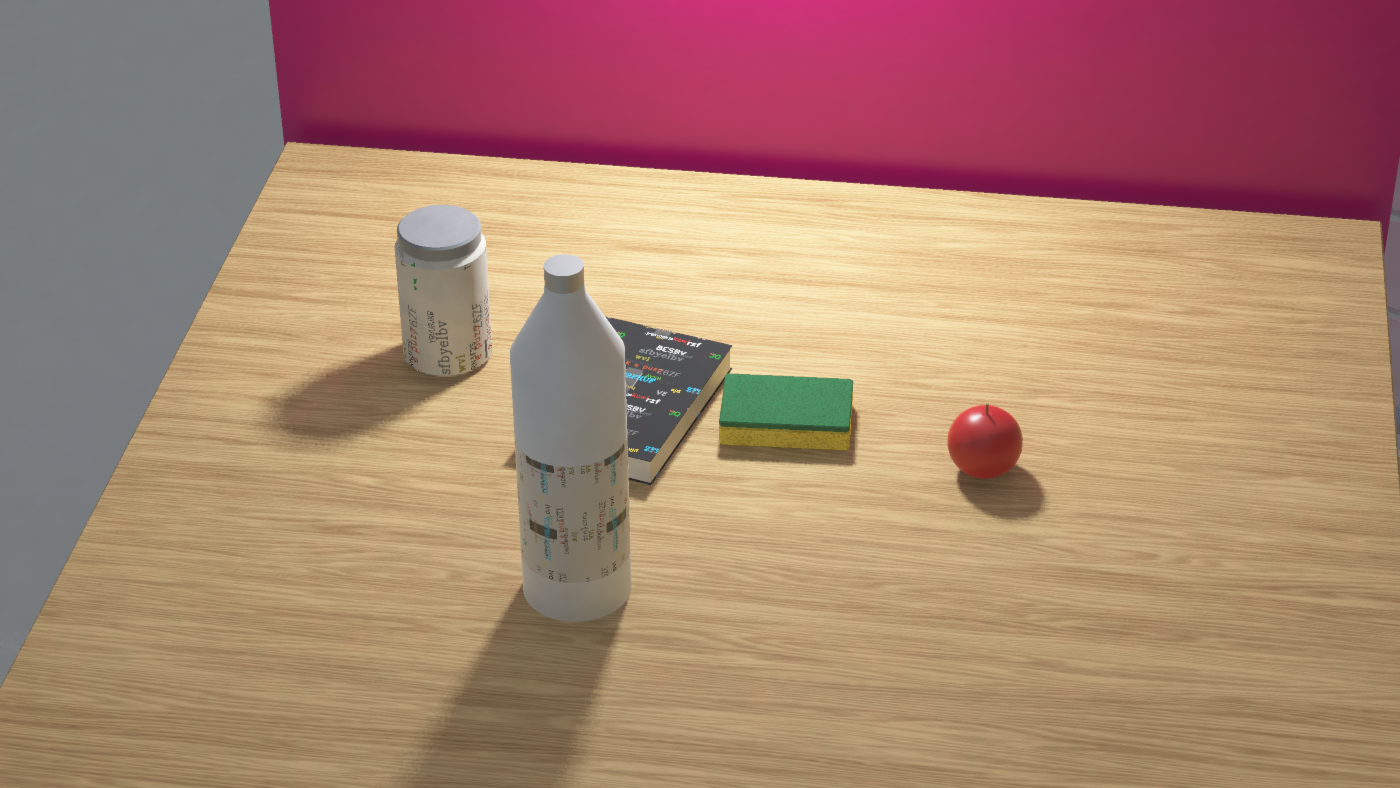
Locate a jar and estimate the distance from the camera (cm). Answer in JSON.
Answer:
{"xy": [443, 290], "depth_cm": 250.3}

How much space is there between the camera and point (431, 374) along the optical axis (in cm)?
255.8

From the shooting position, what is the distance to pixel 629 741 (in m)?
2.175

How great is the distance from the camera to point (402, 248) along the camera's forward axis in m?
2.502

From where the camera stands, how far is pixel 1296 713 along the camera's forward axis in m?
2.194

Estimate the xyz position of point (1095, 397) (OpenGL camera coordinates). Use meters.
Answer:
(0.349, -0.003, -2.531)

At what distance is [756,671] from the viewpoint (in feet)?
7.345

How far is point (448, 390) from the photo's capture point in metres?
2.548

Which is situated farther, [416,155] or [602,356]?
[416,155]

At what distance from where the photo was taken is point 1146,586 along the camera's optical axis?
2319mm

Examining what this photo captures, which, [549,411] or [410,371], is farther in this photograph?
[410,371]

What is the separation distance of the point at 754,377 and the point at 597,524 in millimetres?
327

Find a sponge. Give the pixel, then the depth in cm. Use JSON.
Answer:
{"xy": [786, 412], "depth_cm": 247.2}

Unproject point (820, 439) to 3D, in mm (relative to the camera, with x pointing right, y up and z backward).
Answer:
(104, -39, -2464)

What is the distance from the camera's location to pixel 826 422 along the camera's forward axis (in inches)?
96.84

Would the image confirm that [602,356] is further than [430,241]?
No

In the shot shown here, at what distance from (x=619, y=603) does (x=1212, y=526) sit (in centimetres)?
50.0

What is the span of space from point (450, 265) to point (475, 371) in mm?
122

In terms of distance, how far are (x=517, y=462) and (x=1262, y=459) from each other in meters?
0.662
